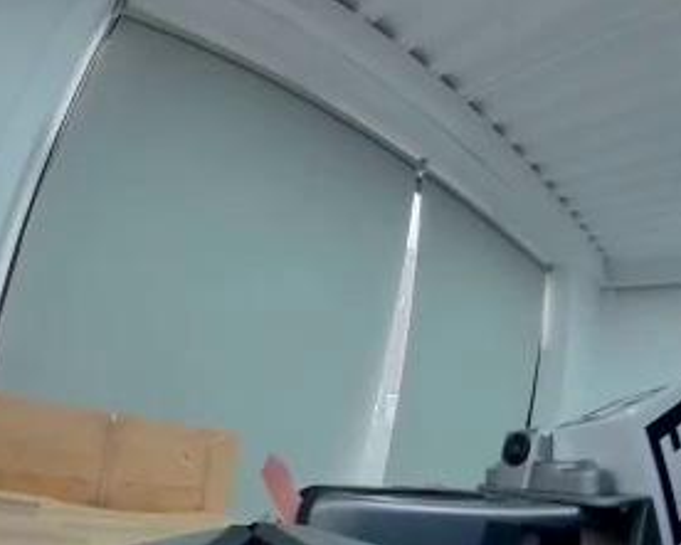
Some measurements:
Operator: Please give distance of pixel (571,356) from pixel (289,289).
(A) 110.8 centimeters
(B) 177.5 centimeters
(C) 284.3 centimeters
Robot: (C) 284.3 centimeters
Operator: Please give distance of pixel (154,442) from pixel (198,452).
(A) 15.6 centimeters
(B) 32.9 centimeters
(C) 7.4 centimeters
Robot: (A) 15.6 centimeters
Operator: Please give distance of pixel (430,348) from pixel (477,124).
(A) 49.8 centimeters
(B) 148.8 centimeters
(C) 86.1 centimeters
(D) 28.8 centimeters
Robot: (B) 148.8 centimeters
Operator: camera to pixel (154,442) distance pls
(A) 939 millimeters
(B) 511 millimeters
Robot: (A) 939 millimeters
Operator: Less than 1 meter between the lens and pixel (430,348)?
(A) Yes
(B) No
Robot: (B) No
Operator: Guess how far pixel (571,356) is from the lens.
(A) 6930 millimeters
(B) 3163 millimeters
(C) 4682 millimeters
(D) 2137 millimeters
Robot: (B) 3163 millimeters
